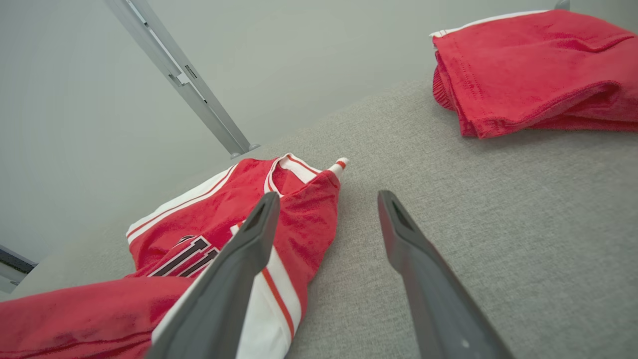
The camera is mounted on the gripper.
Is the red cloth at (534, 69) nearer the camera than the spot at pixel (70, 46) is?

Yes

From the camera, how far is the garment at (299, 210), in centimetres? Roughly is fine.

18 centimetres

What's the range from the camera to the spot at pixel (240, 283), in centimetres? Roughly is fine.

7 centimetres

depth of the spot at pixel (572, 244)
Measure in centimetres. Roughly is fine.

13 centimetres

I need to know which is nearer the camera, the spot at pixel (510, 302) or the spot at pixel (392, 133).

The spot at pixel (510, 302)

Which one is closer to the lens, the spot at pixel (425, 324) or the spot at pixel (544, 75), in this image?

The spot at pixel (425, 324)

